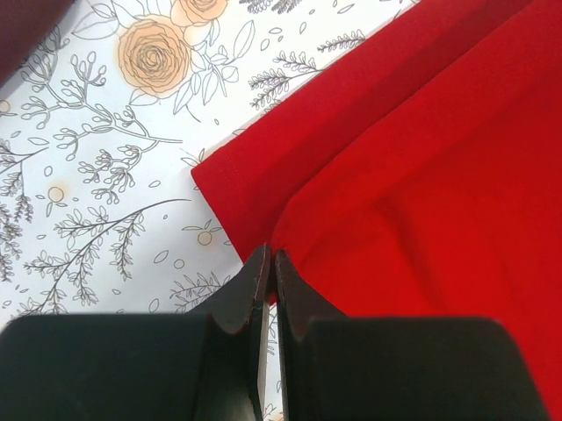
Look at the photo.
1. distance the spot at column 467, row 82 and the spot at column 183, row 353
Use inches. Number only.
7.4
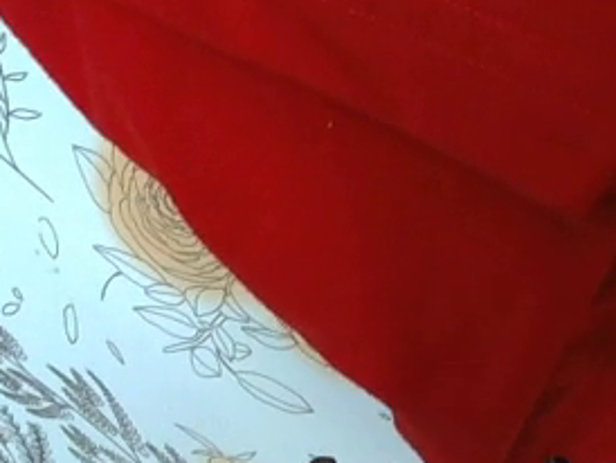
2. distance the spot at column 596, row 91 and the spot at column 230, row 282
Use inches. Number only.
4.1
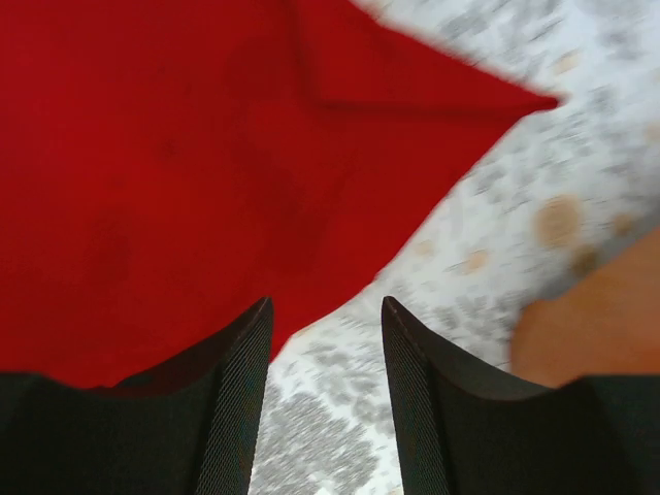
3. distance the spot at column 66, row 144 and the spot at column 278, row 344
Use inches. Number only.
6.8
